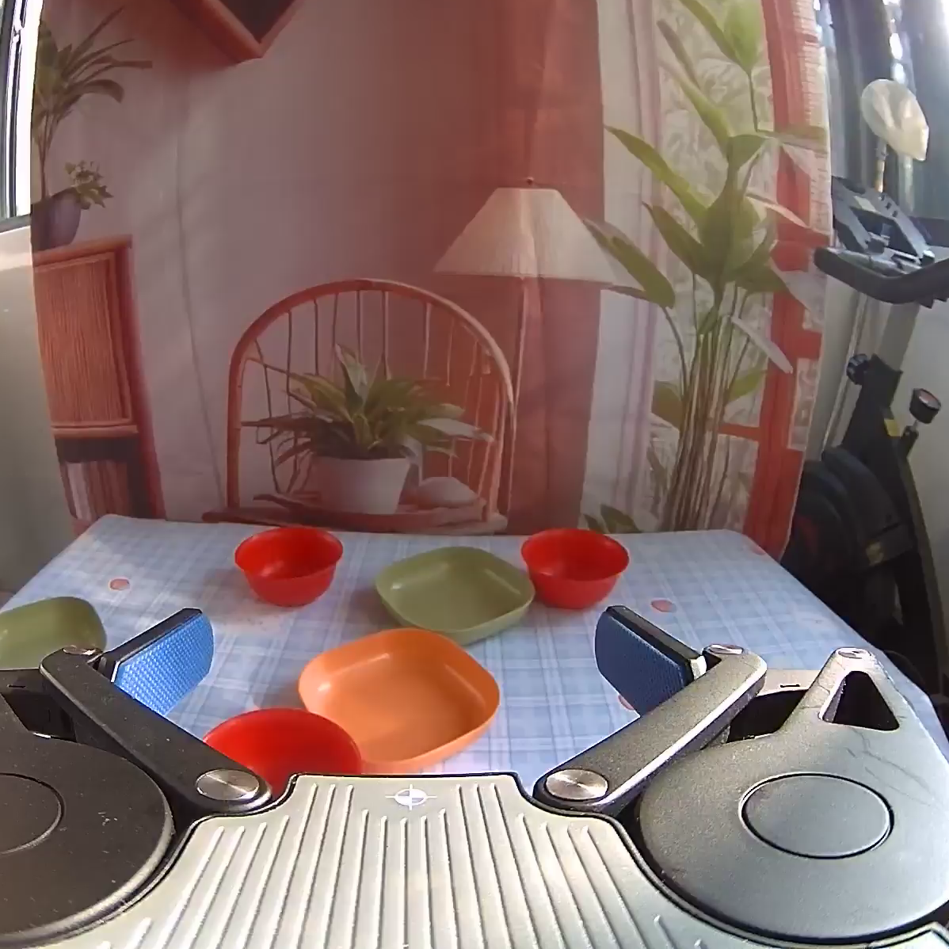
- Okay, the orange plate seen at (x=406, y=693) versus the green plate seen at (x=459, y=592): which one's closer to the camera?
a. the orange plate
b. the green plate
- a
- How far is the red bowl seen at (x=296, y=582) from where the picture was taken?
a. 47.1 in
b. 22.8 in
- b
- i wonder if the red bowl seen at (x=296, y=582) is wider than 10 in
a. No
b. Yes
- a
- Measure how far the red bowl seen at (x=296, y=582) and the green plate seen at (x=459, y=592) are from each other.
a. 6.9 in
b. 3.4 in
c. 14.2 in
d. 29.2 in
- a
